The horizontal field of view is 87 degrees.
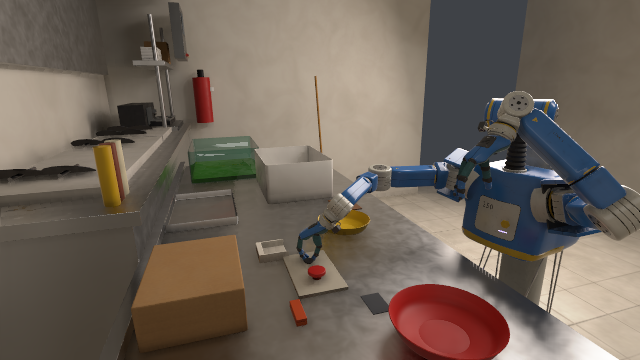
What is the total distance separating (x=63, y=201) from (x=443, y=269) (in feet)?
4.432

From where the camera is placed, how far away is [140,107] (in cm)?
290.5

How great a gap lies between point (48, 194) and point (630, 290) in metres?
3.643

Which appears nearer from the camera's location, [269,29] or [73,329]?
[73,329]

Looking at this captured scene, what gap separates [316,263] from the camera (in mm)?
1197

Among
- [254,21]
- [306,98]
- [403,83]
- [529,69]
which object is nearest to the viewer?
[254,21]

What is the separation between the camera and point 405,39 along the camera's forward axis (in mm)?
4250

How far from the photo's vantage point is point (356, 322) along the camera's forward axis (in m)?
0.914

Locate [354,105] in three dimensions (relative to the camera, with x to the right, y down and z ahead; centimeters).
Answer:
(43.7, -94.4, 427.1)

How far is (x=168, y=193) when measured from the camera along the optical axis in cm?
192.0

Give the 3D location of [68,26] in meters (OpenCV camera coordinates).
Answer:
(-1.840, -1.123, 2.466)

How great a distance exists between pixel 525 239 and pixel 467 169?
56.5 cm

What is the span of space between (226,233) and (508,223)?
44.11 inches

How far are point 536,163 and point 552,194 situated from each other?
9.71 inches

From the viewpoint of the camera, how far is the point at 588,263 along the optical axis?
9.606 ft

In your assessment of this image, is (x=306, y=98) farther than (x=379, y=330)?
Yes

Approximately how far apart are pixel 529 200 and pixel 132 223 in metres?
1.323

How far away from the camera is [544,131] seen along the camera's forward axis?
78.4 centimetres

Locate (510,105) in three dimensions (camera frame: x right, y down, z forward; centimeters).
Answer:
(46.0, -18.0, 81.5)

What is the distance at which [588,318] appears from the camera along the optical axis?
2248 millimetres

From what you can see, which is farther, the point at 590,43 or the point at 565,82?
the point at 565,82

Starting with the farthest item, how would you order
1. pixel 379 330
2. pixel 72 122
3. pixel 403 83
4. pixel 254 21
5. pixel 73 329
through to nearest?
pixel 403 83, pixel 254 21, pixel 72 122, pixel 73 329, pixel 379 330

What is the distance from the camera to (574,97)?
14.306 ft
